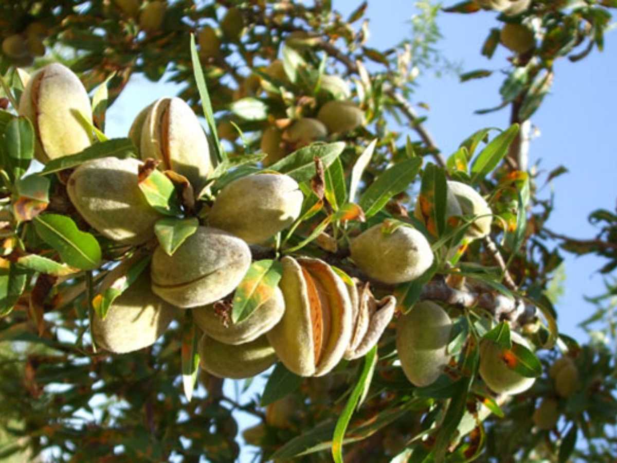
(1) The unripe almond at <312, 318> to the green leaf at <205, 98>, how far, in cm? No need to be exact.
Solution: Best guess: 9 cm.
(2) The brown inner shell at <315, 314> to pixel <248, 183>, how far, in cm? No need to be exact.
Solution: Best guess: 5 cm.
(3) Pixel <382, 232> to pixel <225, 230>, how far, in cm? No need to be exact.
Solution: Best guess: 6 cm.
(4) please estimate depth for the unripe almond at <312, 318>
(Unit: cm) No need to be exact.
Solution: Its depth is about 38 cm.
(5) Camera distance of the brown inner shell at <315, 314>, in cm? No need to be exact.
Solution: It's about 38 cm away.
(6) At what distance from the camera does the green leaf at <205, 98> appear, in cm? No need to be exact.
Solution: The camera is 41 cm from the green leaf at <205, 98>.
